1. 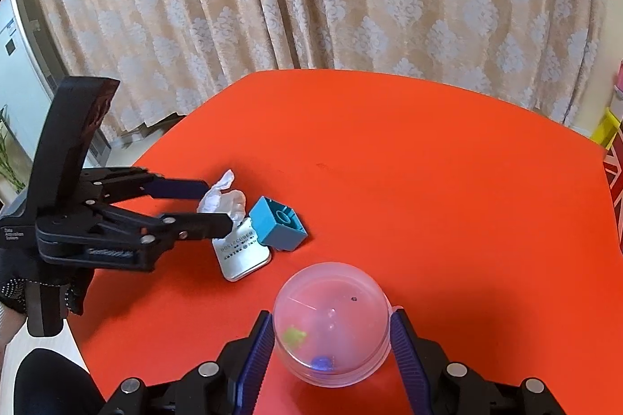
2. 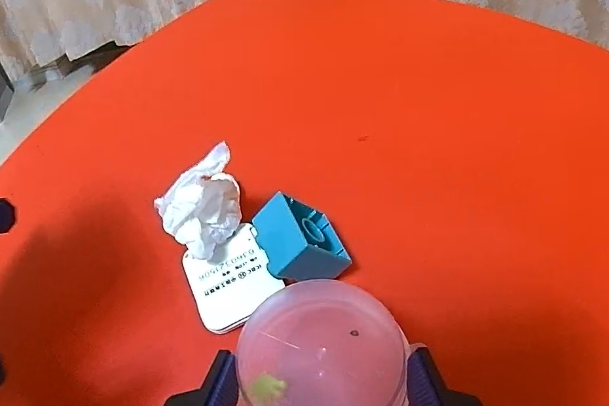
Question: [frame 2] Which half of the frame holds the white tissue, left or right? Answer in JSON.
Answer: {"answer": "left"}

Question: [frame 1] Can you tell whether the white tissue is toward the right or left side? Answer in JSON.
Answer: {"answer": "left"}

